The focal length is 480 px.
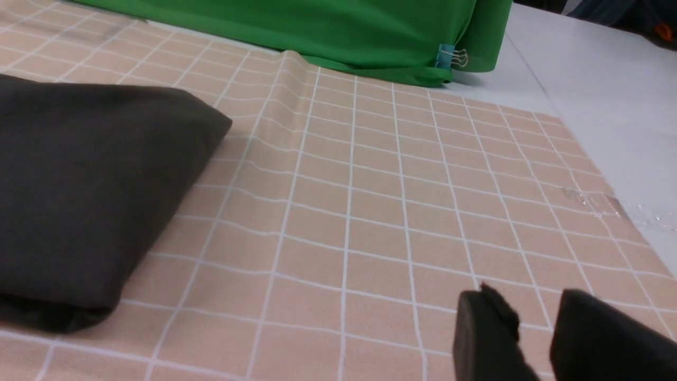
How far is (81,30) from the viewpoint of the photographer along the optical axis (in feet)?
1.866

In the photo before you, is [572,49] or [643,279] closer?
[643,279]

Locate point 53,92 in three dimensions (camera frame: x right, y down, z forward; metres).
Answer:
(-0.219, -0.079, 0.358)

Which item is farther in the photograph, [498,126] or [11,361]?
[498,126]

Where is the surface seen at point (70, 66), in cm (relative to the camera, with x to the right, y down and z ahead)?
(-28.3, -13.5, 49.0)

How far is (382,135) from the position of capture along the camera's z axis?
1.681 ft

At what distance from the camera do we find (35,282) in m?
0.242

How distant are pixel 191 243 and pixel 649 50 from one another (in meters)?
1.264

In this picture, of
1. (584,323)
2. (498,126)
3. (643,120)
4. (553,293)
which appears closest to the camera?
(584,323)

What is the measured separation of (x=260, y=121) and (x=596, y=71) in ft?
2.359

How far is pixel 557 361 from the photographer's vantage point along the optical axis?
105 millimetres

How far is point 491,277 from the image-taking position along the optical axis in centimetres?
36.1

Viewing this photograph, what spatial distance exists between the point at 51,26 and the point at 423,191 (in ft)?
1.562

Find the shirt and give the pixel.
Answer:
(89, 184)

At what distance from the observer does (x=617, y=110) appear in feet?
2.454

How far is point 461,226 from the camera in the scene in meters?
0.407

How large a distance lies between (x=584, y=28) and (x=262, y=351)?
128.3cm

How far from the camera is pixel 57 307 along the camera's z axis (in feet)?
0.860
